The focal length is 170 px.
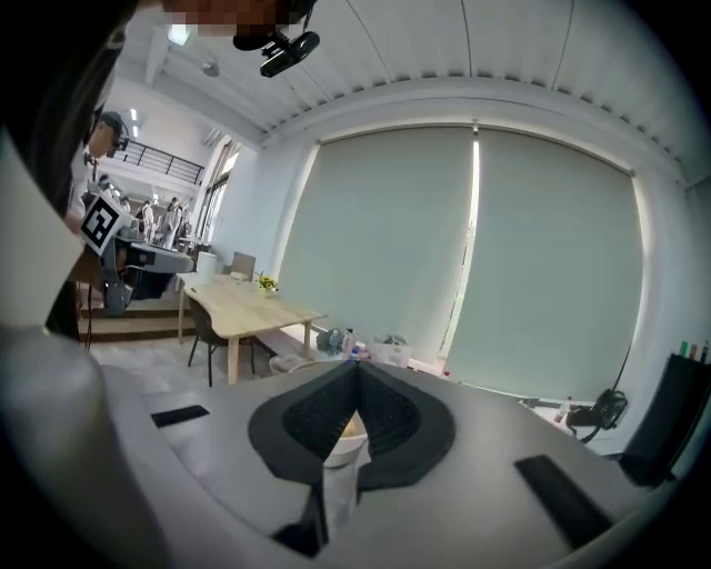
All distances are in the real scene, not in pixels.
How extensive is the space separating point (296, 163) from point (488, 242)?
2081 mm

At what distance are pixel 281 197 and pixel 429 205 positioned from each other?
1.57 metres

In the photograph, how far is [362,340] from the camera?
1.40m

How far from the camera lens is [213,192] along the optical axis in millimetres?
4638

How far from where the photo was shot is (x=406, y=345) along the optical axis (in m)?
1.23

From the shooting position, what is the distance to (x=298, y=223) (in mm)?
1842

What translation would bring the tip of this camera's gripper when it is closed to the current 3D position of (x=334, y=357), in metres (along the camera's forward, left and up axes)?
(1.156, 0.163, -0.548)

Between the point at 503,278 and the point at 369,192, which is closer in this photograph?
the point at 503,278

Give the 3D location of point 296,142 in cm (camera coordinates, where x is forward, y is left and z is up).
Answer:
(174.7, 78.2, 180.1)

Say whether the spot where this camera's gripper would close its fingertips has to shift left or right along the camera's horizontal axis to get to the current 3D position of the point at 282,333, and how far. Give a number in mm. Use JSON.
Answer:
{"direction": "left", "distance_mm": 711}

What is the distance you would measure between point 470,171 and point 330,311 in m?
1.70

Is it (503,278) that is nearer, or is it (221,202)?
(503,278)

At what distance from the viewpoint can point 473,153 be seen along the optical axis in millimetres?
998

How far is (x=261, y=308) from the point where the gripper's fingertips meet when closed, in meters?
1.08

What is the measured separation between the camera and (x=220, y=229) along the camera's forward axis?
107.03 inches

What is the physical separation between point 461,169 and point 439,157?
0.731 ft

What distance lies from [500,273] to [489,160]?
89.9 centimetres

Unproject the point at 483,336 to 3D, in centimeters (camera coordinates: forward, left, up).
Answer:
(95.3, -86.5, -37.1)

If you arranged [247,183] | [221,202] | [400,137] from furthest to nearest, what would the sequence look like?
[221,202], [247,183], [400,137]

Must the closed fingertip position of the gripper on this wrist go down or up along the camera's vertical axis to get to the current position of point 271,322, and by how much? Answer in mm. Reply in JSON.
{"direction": "down", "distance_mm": 166}

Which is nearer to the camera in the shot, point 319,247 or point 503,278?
point 503,278

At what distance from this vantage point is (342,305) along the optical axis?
1504 mm

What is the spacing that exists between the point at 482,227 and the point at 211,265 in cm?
209.0

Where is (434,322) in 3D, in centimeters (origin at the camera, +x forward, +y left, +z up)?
(114.1, -57.1, -30.1)

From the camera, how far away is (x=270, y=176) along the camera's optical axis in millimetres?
1927

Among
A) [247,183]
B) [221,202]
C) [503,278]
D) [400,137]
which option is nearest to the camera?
[503,278]

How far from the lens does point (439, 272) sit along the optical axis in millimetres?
1143
